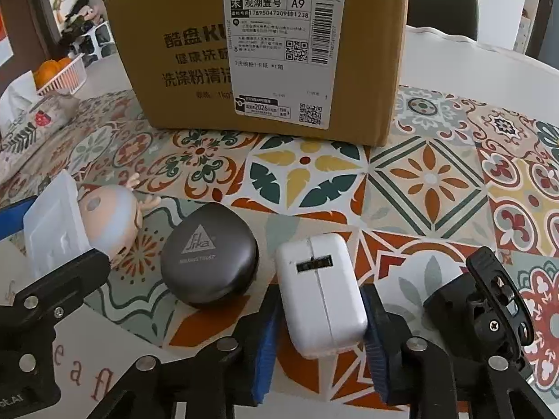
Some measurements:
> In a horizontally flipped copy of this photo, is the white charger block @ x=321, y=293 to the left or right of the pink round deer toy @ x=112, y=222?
left
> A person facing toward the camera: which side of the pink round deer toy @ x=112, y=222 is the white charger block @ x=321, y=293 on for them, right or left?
left
